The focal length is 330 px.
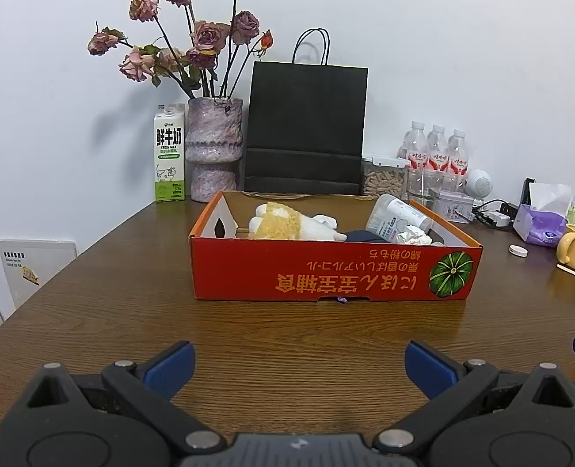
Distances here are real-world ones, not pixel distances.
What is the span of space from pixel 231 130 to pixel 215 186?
0.429ft

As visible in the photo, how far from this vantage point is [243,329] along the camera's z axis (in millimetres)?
298

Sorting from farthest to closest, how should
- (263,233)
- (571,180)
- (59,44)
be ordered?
(571,180)
(59,44)
(263,233)

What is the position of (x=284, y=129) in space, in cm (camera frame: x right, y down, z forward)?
(-0.7, -22.8, 69.9)

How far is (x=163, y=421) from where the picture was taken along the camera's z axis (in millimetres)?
62

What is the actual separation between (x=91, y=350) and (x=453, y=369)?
286 millimetres

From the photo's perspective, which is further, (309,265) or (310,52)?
(310,52)

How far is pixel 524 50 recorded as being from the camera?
68.5 centimetres

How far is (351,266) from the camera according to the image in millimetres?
334

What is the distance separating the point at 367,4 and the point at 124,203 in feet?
2.811

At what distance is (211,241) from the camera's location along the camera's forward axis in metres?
0.315

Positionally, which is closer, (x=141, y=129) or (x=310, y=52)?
(x=310, y=52)

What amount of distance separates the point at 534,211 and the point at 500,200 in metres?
0.239

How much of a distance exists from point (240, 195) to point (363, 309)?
0.289 metres

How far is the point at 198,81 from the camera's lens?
2.160ft

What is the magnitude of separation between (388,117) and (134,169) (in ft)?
2.266

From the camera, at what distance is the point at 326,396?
0.728 ft

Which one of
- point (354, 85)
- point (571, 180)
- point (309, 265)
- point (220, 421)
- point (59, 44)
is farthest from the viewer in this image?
point (571, 180)

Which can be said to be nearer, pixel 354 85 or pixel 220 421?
pixel 220 421

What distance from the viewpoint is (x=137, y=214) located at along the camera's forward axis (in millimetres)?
654

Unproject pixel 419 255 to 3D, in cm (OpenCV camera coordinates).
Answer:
(14.1, 2.2, 33.4)

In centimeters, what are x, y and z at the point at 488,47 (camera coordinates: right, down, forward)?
(55.7, -54.6, 69.8)

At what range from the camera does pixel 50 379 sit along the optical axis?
0.071 m
